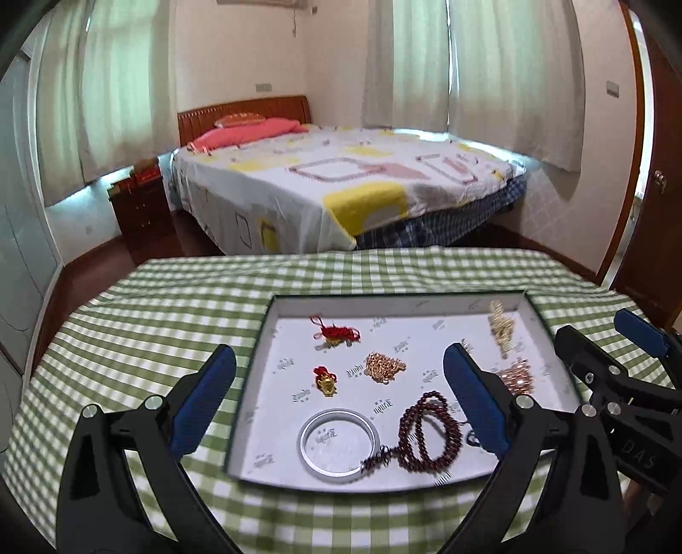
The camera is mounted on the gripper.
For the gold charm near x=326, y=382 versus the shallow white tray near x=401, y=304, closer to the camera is the gold charm.
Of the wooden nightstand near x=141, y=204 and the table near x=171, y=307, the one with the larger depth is the wooden nightstand.
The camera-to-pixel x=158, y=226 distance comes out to 168 cm.
